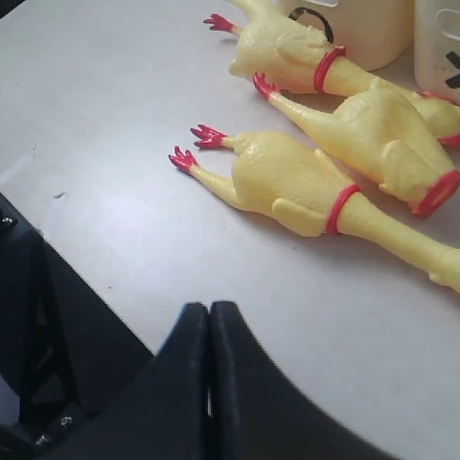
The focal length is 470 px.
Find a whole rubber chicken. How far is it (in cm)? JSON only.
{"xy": [376, 133], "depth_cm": 40.4}
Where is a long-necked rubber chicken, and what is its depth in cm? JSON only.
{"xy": [288, 182], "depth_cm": 41.7}
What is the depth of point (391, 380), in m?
0.367
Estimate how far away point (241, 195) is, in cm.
45.0
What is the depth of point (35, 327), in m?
0.570
